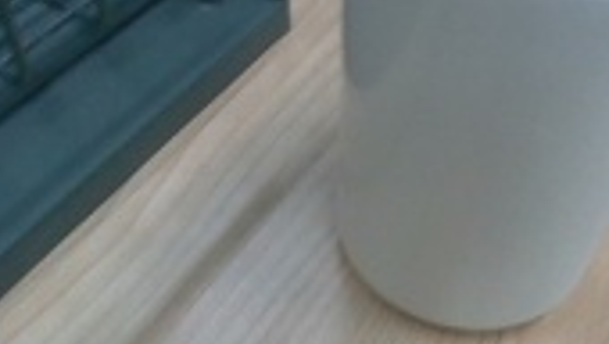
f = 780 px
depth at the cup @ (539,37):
12.0 centimetres.
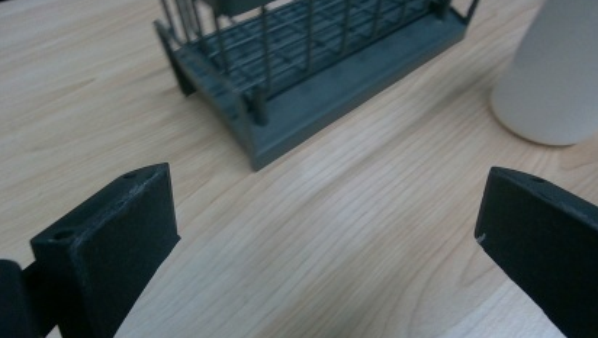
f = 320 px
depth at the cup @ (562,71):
16.8 centimetres.
